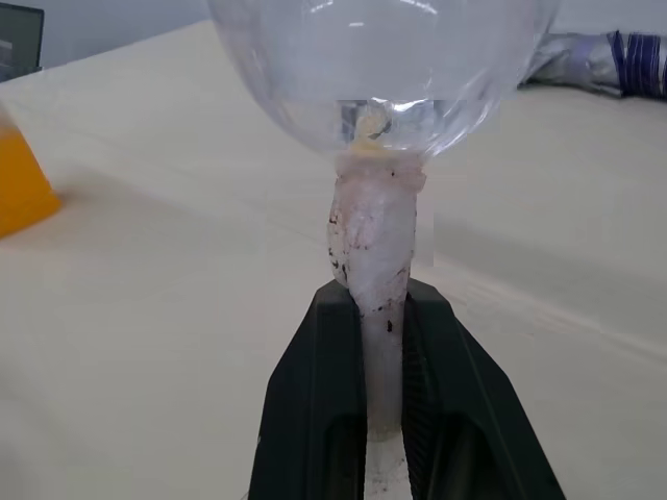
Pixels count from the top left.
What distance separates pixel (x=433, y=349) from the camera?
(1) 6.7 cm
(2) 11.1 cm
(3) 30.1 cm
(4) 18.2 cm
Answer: 1
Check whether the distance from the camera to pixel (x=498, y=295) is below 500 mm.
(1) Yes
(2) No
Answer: 1
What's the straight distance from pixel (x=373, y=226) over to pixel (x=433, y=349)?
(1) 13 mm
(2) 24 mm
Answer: 2
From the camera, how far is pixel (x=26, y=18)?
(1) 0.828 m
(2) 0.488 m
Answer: 1
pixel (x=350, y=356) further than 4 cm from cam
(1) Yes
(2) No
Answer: 1
